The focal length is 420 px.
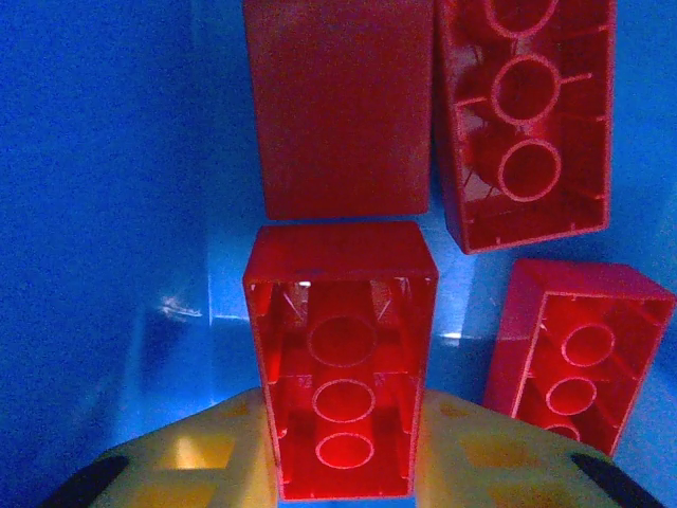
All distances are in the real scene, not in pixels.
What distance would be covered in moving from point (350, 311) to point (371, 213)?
1.9 cm

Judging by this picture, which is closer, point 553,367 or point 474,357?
point 553,367

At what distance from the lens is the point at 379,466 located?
0.092m

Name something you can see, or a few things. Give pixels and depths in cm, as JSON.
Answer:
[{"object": "red brick", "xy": [342, 349], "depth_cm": 7.9}]

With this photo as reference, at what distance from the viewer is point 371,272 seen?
2.74 inches

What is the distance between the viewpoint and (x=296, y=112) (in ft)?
0.231

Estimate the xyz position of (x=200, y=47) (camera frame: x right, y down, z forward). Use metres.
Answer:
(-0.033, -0.050, 0.097)

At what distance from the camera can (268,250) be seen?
0.077 m

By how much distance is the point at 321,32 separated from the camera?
66mm

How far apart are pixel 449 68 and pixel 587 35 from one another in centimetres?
3.1

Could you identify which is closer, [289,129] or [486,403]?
[289,129]

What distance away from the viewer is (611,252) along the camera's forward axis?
11.7cm

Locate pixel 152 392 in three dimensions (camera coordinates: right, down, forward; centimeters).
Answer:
(-4.3, 3.1, 9.4)

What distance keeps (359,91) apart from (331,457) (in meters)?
0.074

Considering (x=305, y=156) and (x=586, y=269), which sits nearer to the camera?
(x=305, y=156)

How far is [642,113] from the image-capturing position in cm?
10.3

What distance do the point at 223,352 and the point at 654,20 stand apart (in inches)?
5.67

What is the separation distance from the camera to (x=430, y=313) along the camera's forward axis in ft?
0.235
